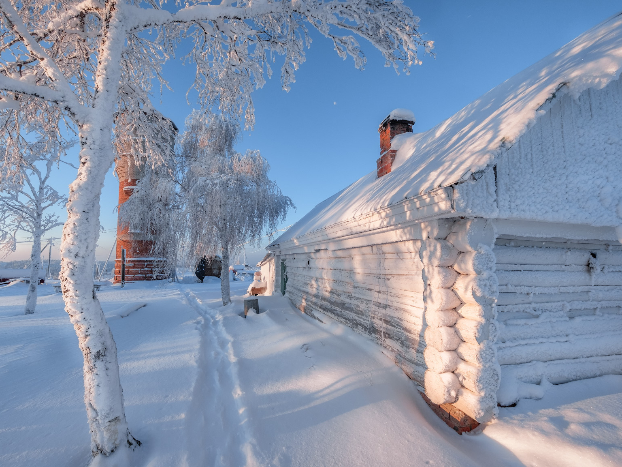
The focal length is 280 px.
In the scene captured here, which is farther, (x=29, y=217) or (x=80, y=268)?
(x=29, y=217)

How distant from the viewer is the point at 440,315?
343 centimetres

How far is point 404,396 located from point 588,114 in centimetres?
426

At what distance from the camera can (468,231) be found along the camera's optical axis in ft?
10.6

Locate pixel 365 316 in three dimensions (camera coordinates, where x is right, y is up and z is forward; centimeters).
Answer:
(96, -154, 530)

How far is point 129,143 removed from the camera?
448 cm

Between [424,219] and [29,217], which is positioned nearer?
[424,219]

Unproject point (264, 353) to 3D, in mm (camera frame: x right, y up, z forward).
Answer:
(-900, -2237, 5229)

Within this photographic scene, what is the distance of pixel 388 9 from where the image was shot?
11.9 ft

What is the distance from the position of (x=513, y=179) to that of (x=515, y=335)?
6.25 ft

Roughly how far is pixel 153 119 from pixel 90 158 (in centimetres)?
208

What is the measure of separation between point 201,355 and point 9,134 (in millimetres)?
4423

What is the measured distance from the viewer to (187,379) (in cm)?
414

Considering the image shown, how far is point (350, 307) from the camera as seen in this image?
5.82 meters

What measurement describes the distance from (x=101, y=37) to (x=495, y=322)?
5282 millimetres

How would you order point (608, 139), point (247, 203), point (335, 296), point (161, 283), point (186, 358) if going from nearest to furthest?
1. point (608, 139)
2. point (186, 358)
3. point (335, 296)
4. point (247, 203)
5. point (161, 283)

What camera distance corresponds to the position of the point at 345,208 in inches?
245

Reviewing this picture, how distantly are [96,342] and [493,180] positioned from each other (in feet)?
13.9

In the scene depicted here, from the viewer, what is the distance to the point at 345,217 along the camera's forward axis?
16.8 feet

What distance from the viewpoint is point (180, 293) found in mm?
14972

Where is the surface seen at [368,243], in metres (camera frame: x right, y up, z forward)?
(0.98, -0.17, 5.04)

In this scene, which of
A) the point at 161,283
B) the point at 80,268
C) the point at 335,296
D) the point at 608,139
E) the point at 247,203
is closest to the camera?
the point at 80,268

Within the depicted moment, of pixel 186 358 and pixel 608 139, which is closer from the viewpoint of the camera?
pixel 608 139
